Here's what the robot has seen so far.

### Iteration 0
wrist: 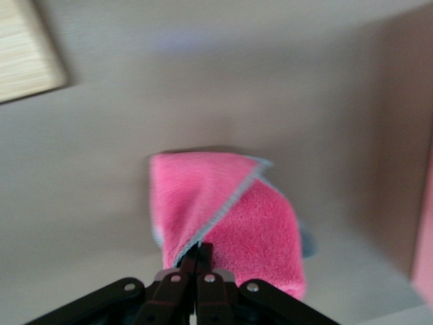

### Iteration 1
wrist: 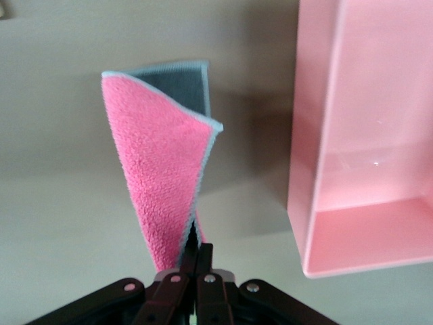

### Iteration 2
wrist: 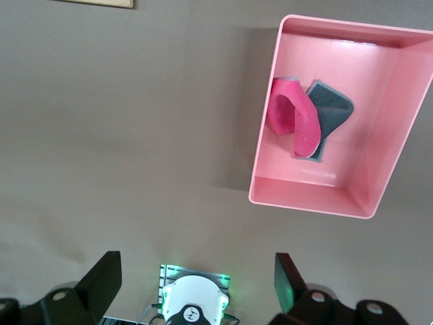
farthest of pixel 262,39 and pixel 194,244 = pixel 194,244
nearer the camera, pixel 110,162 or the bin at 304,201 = the bin at 304,201
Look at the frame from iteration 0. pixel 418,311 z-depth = 32.5 cm
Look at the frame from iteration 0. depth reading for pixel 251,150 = 20.7 cm
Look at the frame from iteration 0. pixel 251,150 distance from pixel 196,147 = 4.4 cm
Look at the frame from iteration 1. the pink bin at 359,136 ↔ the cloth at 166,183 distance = 27.4 cm
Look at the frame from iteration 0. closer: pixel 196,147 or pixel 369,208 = pixel 196,147
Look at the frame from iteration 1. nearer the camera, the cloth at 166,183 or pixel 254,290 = pixel 254,290
